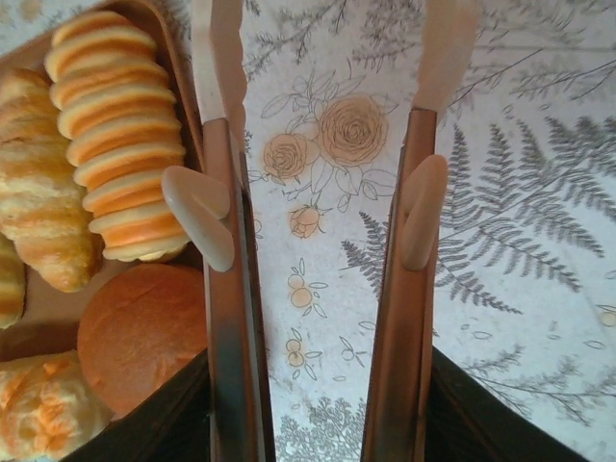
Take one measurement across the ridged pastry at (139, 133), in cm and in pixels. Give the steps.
Real size ≈ 6.3 cm
Endpoints: (67, 149), (180, 125)
Apparent size = √((180 - 67)² + (149 - 125)²) = 116 px
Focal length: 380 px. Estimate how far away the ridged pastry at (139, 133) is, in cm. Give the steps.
Distance = focal length · real size / apparent size = 380 · 6.3 / 116 = 20.6 cm
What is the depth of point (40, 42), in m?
0.256
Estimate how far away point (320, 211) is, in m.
0.214
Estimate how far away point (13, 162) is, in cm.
21.0
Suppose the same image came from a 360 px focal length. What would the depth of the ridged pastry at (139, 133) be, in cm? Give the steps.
Distance = focal length · real size / apparent size = 360 · 6.3 / 116 = 19.6 cm
